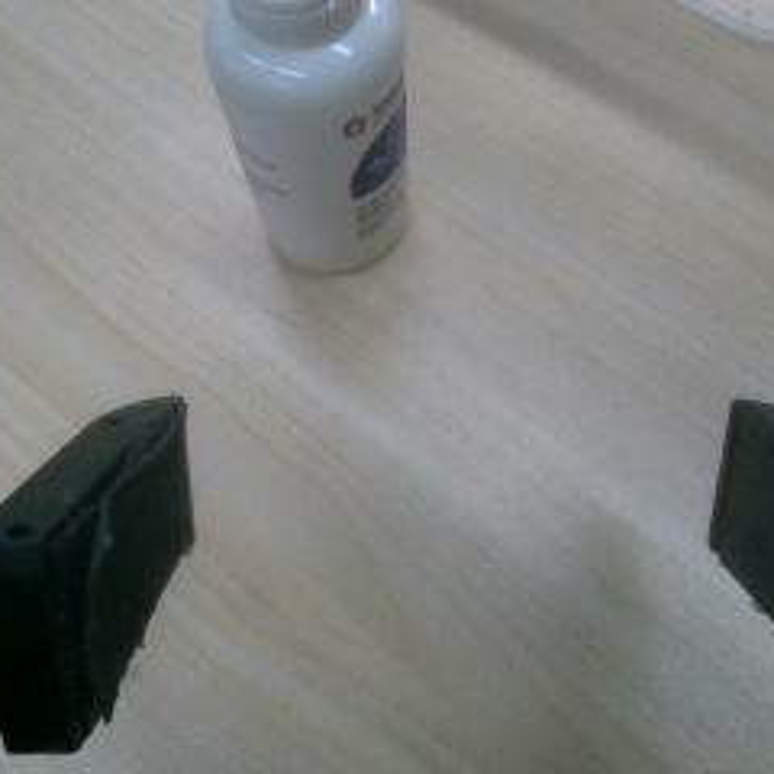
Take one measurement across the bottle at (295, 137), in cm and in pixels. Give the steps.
Actual size ≈ 2.8 cm
Opposite edges: (233, 137), (404, 137)
Apparent size = 404 − 233 = 171 px
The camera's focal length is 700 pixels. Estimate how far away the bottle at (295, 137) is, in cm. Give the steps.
Distance = focal length × actual size / apparent size = 700 × 2.8 / 171 = 11.5 cm
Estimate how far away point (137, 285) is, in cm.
14.5
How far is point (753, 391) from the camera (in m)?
0.13
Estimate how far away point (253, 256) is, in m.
0.15
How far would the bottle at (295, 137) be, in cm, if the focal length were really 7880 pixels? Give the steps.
Distance = focal length × actual size / apparent size = 7880 × 2.8 / 171 = 129.0 cm
